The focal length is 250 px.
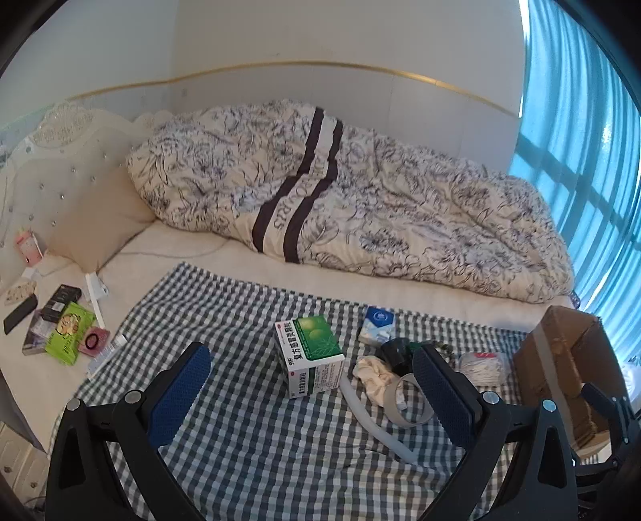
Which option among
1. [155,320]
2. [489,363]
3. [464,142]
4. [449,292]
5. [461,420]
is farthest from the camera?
[464,142]

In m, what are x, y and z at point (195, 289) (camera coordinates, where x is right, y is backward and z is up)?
(-0.245, -0.483, -0.032)

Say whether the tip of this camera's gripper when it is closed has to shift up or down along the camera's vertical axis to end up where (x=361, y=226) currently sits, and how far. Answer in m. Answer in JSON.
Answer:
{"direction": "up", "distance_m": 0.157}

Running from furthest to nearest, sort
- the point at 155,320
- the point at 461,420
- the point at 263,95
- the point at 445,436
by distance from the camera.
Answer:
the point at 263,95 → the point at 155,320 → the point at 445,436 → the point at 461,420

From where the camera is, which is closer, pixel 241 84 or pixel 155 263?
pixel 155 263

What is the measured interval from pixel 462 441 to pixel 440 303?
509 mm

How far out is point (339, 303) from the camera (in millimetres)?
489

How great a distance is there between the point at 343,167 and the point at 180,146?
1.875 feet

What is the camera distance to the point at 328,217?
623 mm

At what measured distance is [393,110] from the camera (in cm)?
95.7

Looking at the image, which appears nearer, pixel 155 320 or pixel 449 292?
pixel 155 320

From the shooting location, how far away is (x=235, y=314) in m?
0.442

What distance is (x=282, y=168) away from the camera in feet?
2.434

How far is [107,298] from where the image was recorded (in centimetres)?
43.3

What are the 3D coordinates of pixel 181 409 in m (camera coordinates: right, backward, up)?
(-0.050, -0.076, -0.052)

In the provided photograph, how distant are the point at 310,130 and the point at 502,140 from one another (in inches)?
40.69

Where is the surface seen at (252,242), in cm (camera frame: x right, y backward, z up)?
(-14.7, -61.2, 8.2)

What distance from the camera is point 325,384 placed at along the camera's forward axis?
1.077 feet

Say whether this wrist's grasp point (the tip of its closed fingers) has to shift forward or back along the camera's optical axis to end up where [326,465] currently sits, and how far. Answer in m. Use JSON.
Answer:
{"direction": "forward", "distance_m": 0.121}

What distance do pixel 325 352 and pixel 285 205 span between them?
0.441 meters

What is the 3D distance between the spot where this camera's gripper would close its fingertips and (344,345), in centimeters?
29.9

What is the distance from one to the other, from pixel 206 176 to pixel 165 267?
0.322m

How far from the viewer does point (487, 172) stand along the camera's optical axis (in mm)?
690

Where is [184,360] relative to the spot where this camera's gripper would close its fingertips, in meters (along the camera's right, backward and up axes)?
(-0.052, 0.042, -0.001)

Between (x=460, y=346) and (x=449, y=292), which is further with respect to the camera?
(x=449, y=292)

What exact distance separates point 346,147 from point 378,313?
2.164 feet

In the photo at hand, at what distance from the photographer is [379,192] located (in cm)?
74.9
